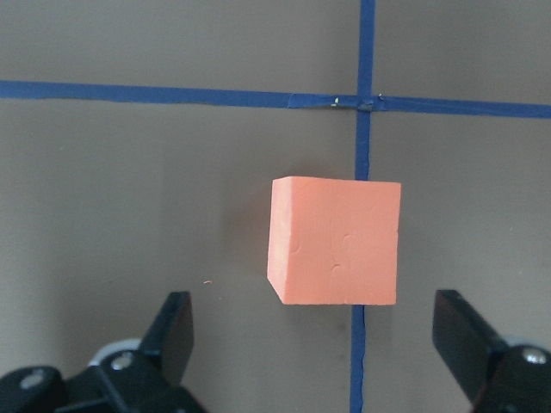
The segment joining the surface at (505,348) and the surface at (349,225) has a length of 9.7cm.
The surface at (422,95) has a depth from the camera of 27.6cm.
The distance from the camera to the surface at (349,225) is 19.3cm.
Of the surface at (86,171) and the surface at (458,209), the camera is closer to the surface at (86,171).
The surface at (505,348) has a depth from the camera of 10.4cm.
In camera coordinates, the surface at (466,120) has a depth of 28.7cm.
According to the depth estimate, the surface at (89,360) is 23.8cm from the camera.
